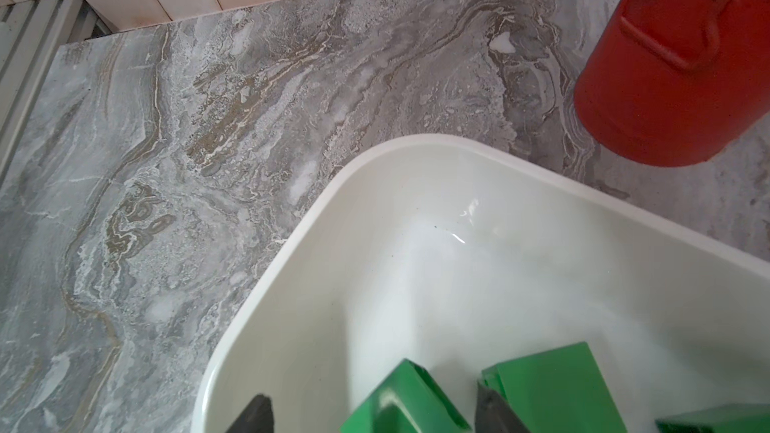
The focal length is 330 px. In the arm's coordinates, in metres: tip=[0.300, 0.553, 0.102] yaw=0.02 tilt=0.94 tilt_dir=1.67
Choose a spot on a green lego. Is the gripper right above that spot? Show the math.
Green lego: pixel (404, 428)
Spot straight below the gripper: (379, 408)
Error right in the picture ≈ 0.010 m
Error up in the picture ≈ -0.006 m
Picture right, in the arm's axes = (cos(yaw), sin(yaw)) = (cos(0.02), sin(0.02)) = (1.000, 0.020)
Picture up, in the arm's axes = (-sin(yaw), cos(yaw)) = (-0.020, 1.000)
Move = error right × picture right + error up × picture up = 0.010 × (1.000, 0.020) + (-0.006) × (-0.020, 1.000) = (0.010, -0.006) m
Target = tip + move = (0.300, 0.553) + (0.010, -0.006) = (0.310, 0.547) m
Length of the move = √(0.010² + (-0.006)²) = 0.012 m
Lined up (within 0.02 m)? 0.012 < 0.02, so yes
